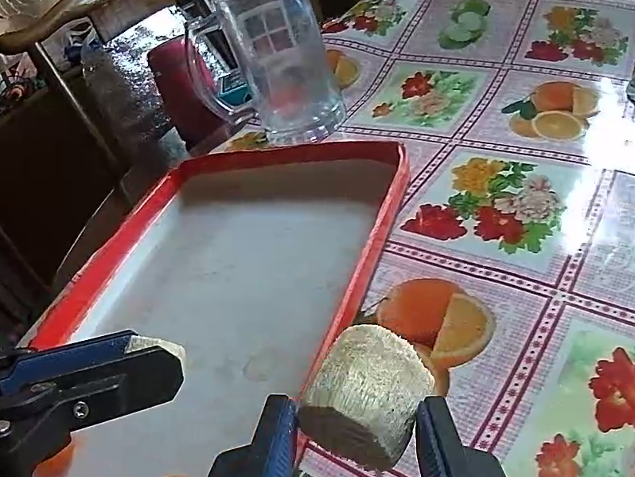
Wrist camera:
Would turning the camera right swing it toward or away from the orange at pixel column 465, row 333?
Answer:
toward
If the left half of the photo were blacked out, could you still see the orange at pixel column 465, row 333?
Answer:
yes
